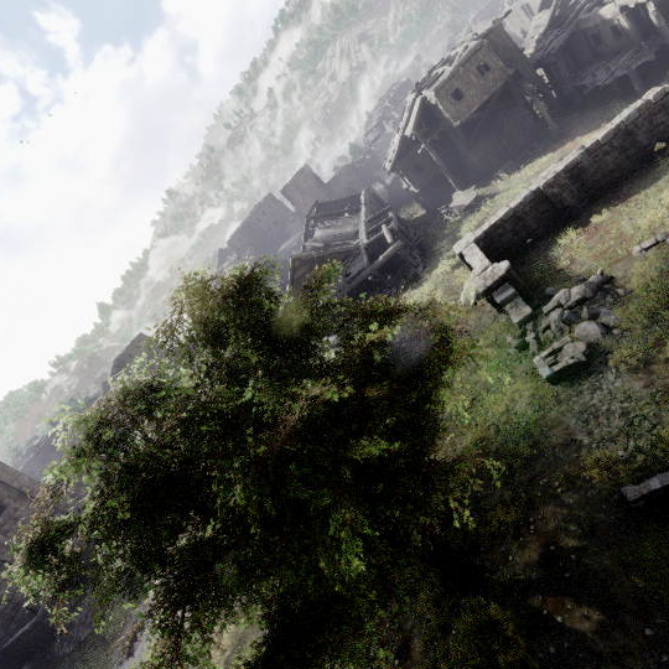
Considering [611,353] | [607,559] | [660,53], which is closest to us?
[607,559]

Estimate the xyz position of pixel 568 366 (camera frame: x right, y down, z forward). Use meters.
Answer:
(7.21, 0.95, 12.14)

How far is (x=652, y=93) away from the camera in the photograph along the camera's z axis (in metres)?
17.1

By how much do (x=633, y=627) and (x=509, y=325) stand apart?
1133cm

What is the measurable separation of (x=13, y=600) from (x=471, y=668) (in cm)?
3218

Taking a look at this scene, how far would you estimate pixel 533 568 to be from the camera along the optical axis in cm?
916

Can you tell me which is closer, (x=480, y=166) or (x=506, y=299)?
(x=506, y=299)

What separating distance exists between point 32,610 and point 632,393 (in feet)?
121

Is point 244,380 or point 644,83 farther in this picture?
point 644,83

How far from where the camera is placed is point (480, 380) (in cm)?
1558

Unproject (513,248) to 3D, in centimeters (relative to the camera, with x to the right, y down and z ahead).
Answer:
(946, -459, 2072)

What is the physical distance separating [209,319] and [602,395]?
35.5 feet

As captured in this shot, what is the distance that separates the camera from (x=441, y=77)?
97.9 ft

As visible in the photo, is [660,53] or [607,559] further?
[660,53]

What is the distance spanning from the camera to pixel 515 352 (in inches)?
598

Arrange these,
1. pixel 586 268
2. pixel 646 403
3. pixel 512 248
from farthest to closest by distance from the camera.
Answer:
1. pixel 512 248
2. pixel 586 268
3. pixel 646 403

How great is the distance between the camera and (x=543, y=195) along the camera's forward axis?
19.3 metres

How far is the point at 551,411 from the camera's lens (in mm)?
11940

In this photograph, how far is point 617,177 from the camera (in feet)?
61.4

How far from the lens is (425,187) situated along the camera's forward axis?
126 feet

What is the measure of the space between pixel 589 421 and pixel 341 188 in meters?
56.5

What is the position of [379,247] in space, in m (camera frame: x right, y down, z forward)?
(3.63, -7.11, 31.80)

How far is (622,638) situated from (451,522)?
4954 mm
